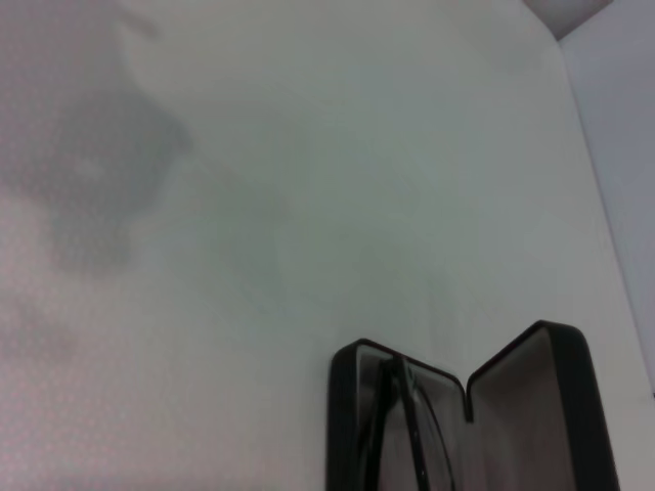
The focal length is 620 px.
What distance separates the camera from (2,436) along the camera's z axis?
15.2cm

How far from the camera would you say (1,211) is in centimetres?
17.1

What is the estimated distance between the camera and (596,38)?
22.95 inches

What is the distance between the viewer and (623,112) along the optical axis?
1.778 ft

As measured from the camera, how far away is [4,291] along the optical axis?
0.538 feet
